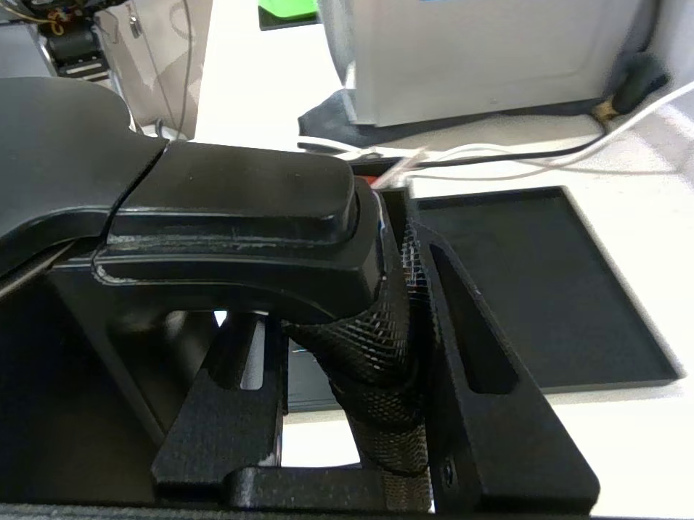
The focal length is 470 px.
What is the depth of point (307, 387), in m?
0.402
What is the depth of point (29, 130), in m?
0.102
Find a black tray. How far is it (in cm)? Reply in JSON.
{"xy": [515, 232], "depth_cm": 50.0}
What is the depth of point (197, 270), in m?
0.081
